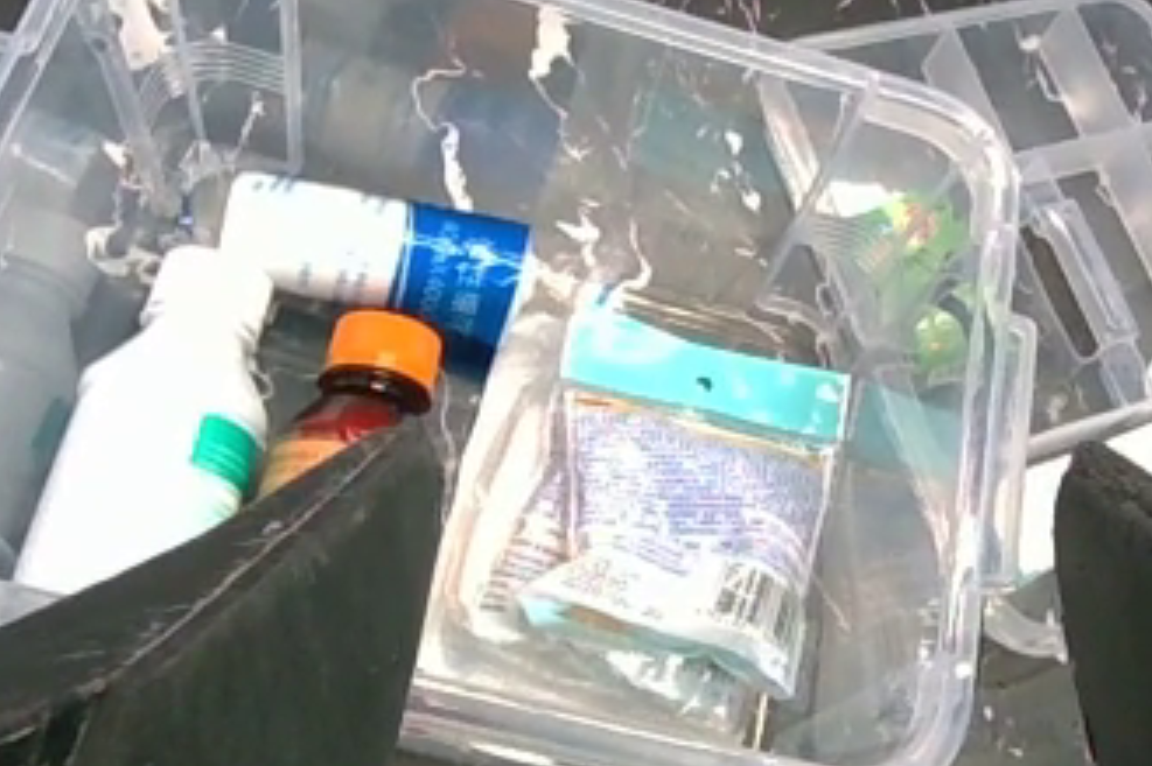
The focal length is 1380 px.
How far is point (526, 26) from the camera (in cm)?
31.8
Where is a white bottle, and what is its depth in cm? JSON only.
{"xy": [169, 417], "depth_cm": 32.6}
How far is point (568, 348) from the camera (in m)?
0.370
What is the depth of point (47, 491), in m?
0.318
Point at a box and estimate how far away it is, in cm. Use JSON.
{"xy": [215, 26], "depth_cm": 33.0}
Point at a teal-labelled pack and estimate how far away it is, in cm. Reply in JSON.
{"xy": [614, 355], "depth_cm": 37.7}
